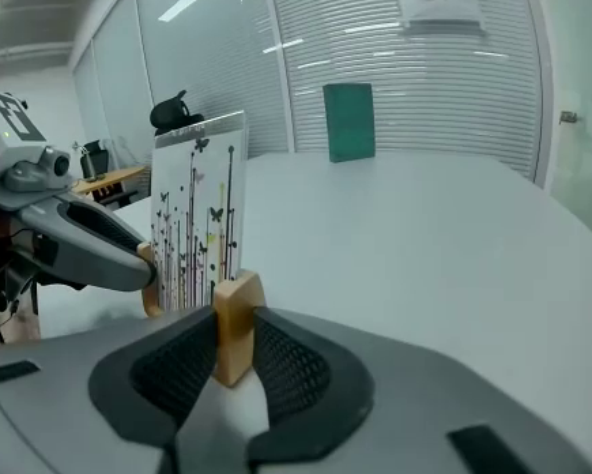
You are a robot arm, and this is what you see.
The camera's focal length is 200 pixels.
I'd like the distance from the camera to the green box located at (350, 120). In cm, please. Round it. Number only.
63
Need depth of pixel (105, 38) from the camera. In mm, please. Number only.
894
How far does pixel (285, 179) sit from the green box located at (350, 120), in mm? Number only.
319
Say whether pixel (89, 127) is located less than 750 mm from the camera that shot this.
No
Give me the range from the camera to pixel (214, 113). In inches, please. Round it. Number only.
40
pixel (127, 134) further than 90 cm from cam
Yes
